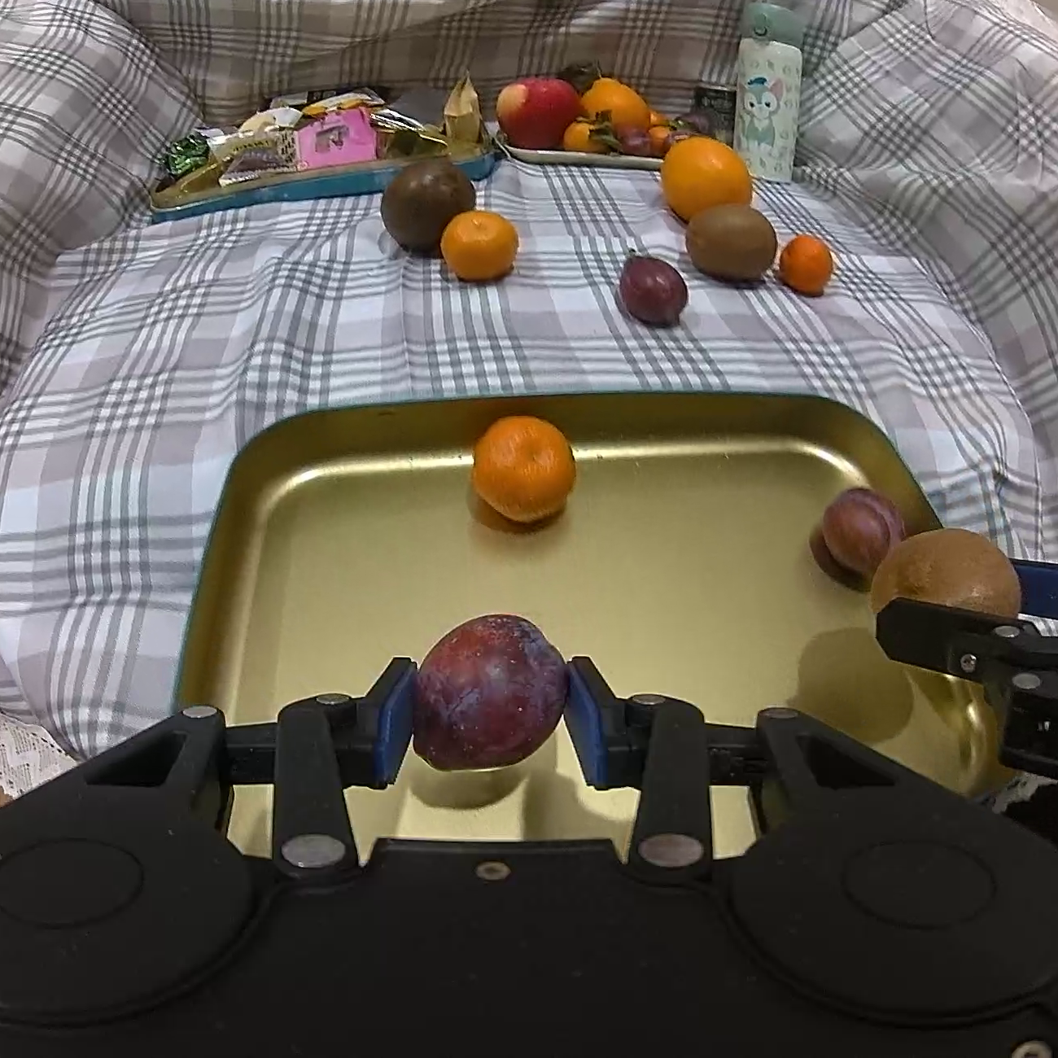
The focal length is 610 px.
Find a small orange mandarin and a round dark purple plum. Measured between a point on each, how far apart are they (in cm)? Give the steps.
Small orange mandarin: pixel (524, 467), depth: about 24.2 cm
Round dark purple plum: pixel (489, 692), depth: about 13.2 cm
Offset across the image: about 6.3 cm
Depth offset = 24.2 - 13.2 = 11.0 cm
Straight-line distance = sqrt(offset across the image^2 + depth offset^2) = sqrt(6.3^2 + 11.0^2) = 12.7 cm
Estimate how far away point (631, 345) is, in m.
0.31
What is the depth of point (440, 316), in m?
0.32
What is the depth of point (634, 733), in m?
0.10
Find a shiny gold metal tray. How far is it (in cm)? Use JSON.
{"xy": [345, 569], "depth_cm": 24.5}
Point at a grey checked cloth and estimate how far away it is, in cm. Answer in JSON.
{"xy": [247, 325], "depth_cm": 31.5}
